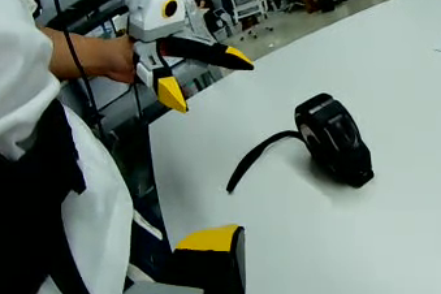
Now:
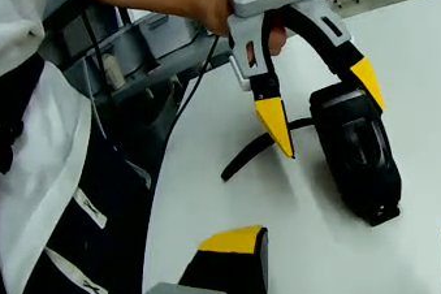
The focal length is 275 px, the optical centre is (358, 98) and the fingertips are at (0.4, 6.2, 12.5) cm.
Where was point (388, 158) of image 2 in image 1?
[359, 139]
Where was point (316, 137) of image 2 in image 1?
[299, 142]
